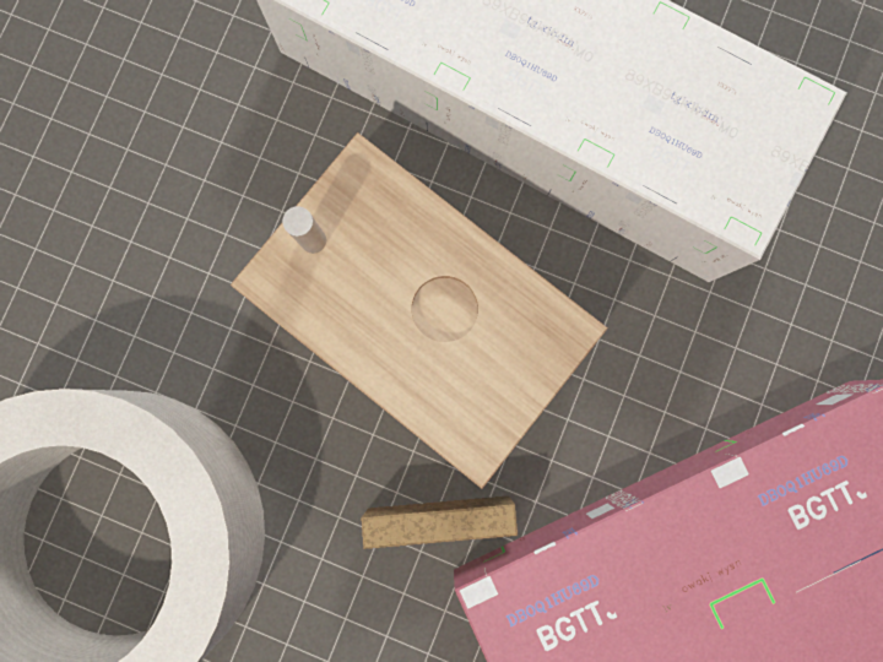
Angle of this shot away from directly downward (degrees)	5 deg
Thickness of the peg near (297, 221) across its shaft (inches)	0.4 inches
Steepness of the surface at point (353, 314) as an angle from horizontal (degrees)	0 deg
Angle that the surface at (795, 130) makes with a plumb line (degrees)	90 deg
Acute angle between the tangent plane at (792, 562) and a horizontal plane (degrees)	0 deg
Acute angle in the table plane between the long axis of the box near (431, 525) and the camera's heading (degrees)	86 deg
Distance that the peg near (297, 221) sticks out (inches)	1.1 inches
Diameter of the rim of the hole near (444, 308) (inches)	0.9 inches
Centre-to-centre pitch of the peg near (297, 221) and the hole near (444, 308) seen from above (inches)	2.1 inches
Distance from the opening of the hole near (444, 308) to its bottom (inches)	0.2 inches
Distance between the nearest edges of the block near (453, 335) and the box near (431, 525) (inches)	0.3 inches
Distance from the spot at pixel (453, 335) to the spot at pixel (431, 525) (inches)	2.7 inches
